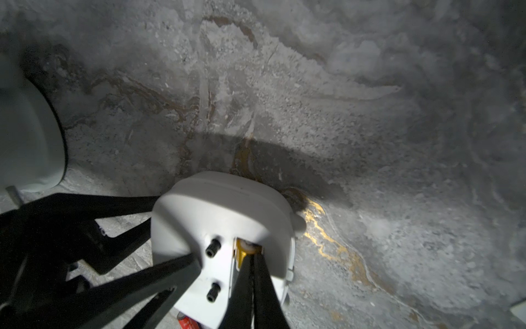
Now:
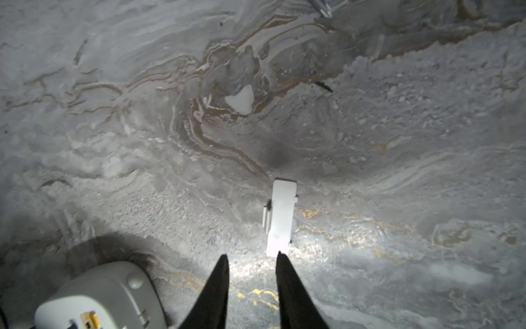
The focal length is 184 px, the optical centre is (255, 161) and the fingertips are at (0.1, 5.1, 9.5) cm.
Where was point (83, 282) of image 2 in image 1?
[236, 195]
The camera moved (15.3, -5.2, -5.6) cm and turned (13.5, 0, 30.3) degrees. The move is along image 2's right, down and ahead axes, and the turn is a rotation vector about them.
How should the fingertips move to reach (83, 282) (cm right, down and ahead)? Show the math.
Same point in image 1: (236, 195)
Lens distortion: small
Without the rotation = (236, 195) rotated by (-13.5, 0, -30.3) degrees = (268, 246)
Shift in x = 268 - 83 = 185 px
Pixels from centre = 268 - 255 = 13 px
Depth = (focal length * move right - pixels from centre * move ahead) / shift = (184 * 15.3 - 13 * (-5.6)) / 185 = (2815.2 - (-72.8)) / 185 = 2888 / 185 = 15.6 cm
Right of the camera: about -14.6 cm
Down from the camera: about 9.7 cm
Offset = (right, down, depth) - fingertips = (-14.6, 9.7, 15.6) - (0.1, 5.1, 9.5) = (-14.7, 4.6, 6.1) cm
Between the fingers? no
